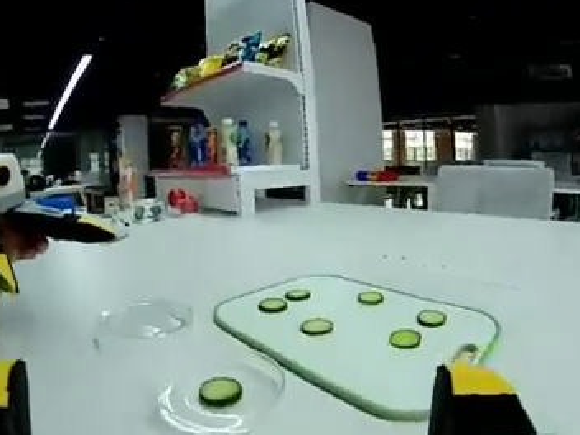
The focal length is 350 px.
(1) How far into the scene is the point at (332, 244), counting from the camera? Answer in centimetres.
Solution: 72.1 cm
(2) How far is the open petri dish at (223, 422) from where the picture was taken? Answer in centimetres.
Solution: 20.8 cm
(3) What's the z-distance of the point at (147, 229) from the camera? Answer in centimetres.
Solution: 95.5 cm
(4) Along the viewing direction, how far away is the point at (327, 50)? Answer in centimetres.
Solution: 309.8 cm
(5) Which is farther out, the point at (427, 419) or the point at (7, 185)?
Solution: The point at (7, 185)
